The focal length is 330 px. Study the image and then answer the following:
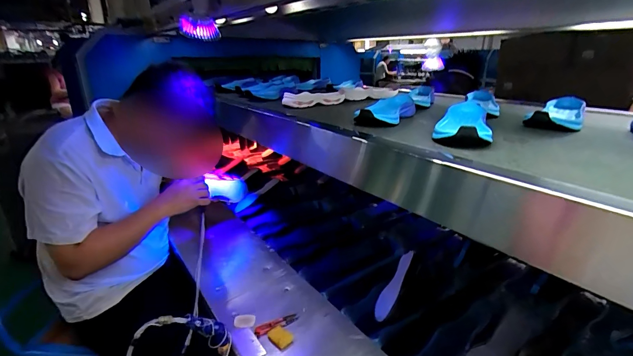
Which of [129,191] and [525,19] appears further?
[525,19]

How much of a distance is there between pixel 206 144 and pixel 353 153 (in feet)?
2.503

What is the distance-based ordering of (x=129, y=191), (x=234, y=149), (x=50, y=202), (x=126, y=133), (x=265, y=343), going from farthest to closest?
(x=234, y=149) > (x=126, y=133) > (x=129, y=191) > (x=50, y=202) > (x=265, y=343)

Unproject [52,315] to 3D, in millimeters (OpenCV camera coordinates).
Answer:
(-813, 425, 1009)

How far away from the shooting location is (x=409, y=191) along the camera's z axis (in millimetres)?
514

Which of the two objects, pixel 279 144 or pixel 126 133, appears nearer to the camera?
pixel 279 144

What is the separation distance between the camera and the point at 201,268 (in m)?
0.930

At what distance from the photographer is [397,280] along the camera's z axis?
0.884m

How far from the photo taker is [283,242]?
1166 millimetres

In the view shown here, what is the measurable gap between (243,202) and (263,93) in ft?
1.477

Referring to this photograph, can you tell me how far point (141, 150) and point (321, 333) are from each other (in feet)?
2.726

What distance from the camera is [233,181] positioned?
112.1 cm

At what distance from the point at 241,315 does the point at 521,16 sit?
5.021ft

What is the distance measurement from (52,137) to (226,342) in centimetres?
63.6

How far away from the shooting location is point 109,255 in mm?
805

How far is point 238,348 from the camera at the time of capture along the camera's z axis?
0.679 metres

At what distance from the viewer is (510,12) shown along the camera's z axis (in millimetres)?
1316

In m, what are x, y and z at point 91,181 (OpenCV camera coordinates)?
(-0.553, 0.009, 0.805)

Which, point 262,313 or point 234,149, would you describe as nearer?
point 262,313

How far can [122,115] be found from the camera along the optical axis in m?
0.998

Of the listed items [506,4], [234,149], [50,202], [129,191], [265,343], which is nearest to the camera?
[265,343]

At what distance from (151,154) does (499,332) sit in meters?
1.112

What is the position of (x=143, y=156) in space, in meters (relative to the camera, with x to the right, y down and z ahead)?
(-0.589, -0.072, 1.116)
